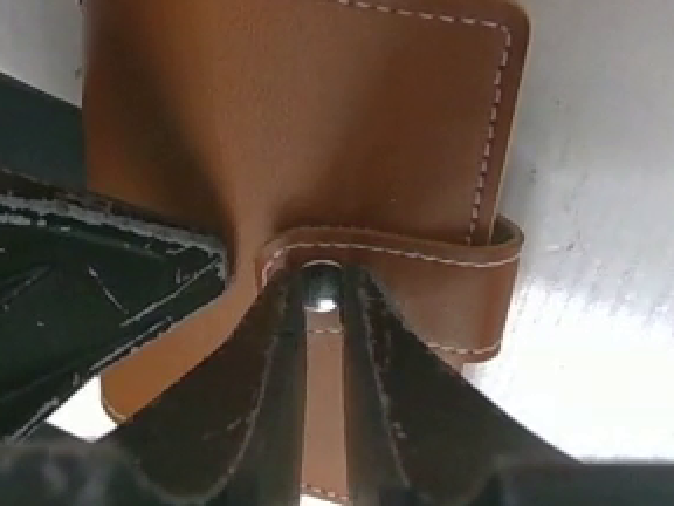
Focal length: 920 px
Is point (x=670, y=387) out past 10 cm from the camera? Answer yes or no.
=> yes
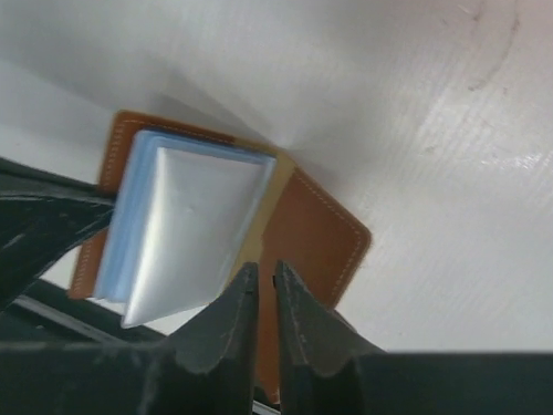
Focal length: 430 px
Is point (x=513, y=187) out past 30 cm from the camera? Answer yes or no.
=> no
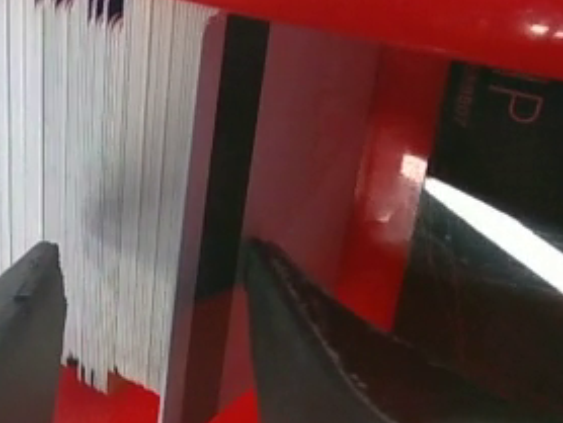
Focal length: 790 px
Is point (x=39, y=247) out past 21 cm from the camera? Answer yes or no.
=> no
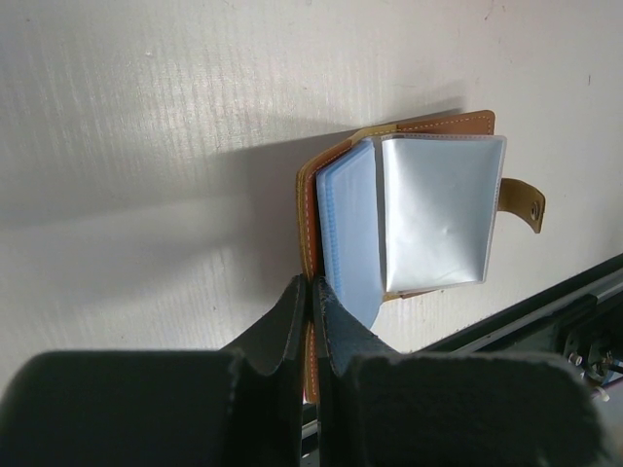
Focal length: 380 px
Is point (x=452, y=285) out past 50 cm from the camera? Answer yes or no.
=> no
